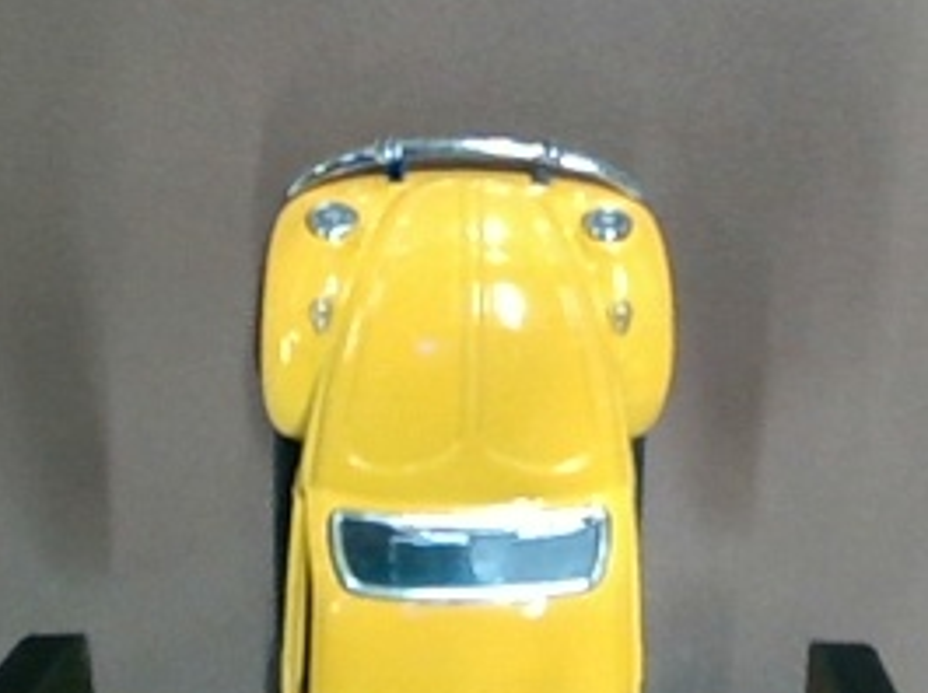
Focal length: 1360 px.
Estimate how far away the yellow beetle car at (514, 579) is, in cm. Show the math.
Real size ≈ 3.9 cm
Edge pixels: (285, 579), (639, 579)
Apparent size = 639 - 285 = 354 px
Distance = focal length · real size / apparent size = 1360 · 3.9 / 354 = 15.0 cm
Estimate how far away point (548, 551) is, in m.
0.142
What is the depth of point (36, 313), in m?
0.165
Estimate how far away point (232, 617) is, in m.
0.173
